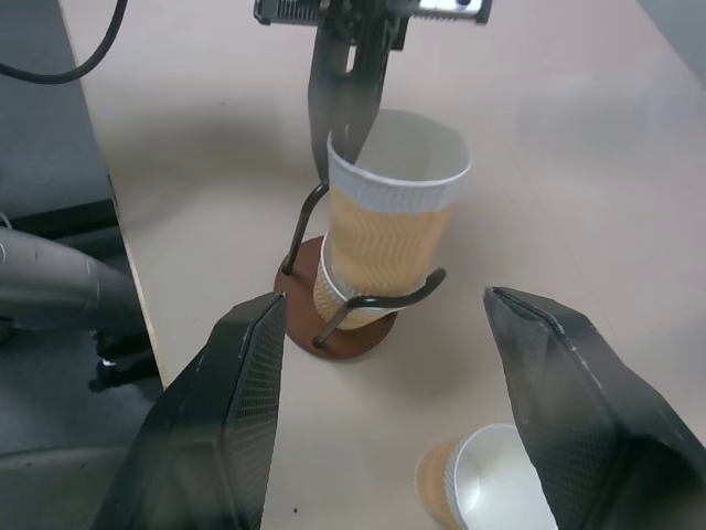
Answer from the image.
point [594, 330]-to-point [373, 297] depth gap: 18 cm
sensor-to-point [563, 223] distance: 46 cm
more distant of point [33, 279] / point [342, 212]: point [33, 279]
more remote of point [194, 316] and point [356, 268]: point [194, 316]
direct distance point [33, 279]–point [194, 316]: 23 cm
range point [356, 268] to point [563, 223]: 32 cm
